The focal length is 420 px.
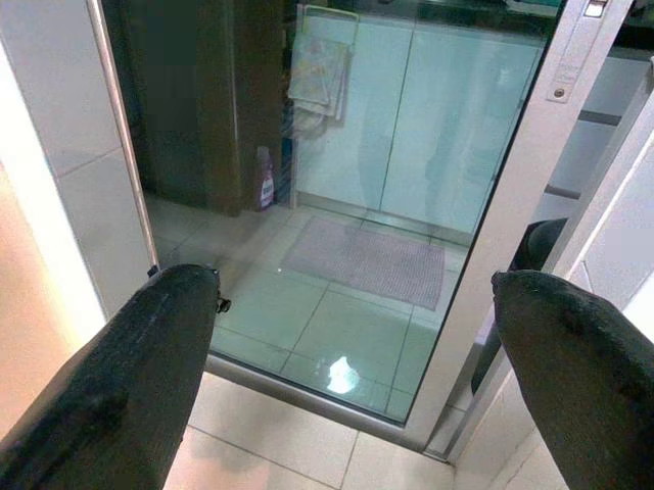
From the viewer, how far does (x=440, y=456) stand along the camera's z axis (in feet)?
2.782

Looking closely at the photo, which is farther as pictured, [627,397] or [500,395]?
[500,395]

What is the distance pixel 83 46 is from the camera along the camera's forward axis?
579mm

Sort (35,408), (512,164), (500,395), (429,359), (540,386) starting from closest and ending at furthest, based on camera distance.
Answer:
(35,408) → (540,386) → (512,164) → (500,395) → (429,359)

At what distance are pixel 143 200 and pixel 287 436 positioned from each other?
1.865 ft

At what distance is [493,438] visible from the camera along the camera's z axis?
0.672 metres

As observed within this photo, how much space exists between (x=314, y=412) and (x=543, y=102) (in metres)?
0.777

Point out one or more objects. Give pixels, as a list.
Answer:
- small bottle [266, 177]

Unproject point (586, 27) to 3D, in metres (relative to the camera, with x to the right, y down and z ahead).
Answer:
(0.245, -0.201, 0.390)

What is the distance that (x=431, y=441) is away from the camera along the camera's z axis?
862 millimetres

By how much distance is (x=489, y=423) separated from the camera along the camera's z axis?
2.261 feet

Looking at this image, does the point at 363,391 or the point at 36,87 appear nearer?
the point at 36,87

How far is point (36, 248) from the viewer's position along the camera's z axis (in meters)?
0.664

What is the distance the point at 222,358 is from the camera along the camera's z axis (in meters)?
0.989

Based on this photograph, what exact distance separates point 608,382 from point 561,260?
488 mm

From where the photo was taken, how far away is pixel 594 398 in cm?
6.7

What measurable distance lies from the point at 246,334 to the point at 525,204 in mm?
690

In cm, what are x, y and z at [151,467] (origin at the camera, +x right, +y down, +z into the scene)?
(-2.8, 3.7, 6.7)
